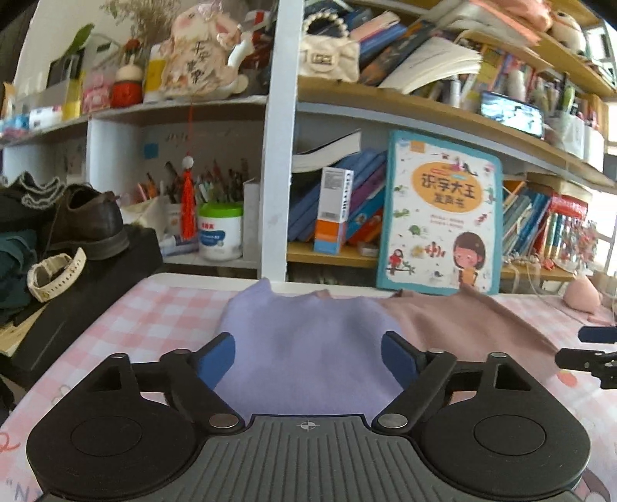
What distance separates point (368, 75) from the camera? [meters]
Point (368, 75) sits about 0.428 m away.

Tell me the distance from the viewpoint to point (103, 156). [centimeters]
48.4 cm.

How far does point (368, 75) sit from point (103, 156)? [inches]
Looks like 22.6 in.

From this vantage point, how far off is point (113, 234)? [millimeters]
I'd say 348 mm.

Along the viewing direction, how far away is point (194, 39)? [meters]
Somewhere near 0.327 m.

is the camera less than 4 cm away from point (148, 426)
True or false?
False.

